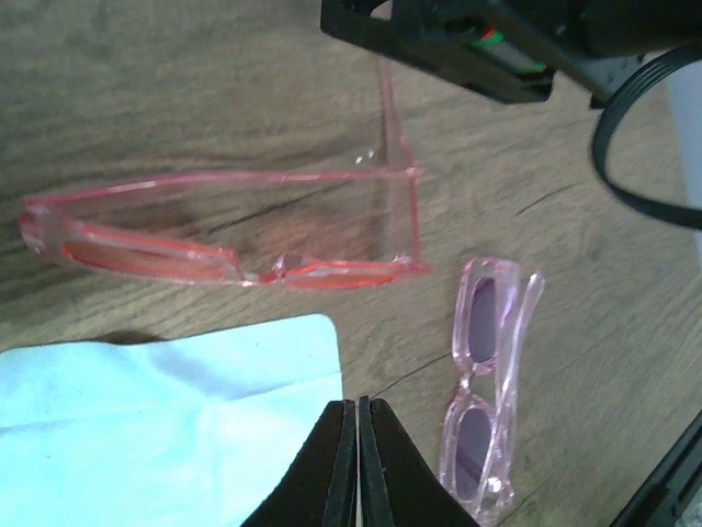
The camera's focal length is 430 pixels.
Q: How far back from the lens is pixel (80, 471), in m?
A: 0.152 m.
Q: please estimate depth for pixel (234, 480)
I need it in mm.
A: 179 mm.
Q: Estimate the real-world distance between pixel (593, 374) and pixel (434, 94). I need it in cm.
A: 23.2 cm.
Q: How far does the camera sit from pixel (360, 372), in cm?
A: 21.2 cm.
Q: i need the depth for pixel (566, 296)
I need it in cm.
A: 29.9 cm.
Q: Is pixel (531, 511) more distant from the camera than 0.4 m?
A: No.
